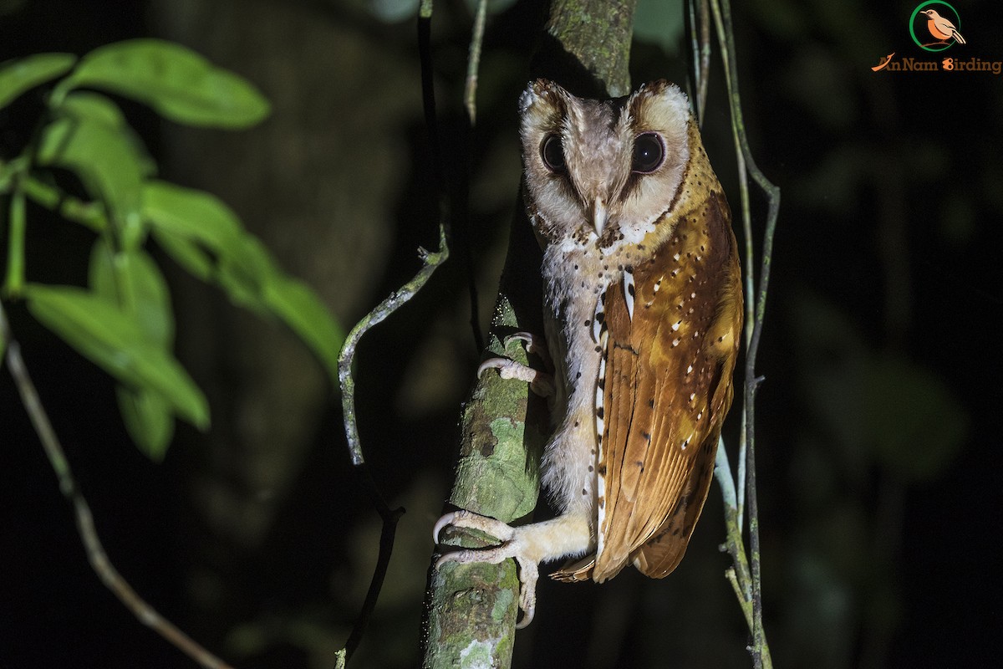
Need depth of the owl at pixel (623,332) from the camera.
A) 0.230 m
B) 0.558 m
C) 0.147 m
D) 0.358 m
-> D
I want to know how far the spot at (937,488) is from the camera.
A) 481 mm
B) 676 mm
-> A
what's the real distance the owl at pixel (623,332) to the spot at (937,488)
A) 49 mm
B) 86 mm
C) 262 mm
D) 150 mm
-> C
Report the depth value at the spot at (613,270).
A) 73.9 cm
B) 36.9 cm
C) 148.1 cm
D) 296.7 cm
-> B
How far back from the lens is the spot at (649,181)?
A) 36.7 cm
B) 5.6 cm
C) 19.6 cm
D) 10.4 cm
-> A
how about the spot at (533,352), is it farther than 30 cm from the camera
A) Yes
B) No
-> A
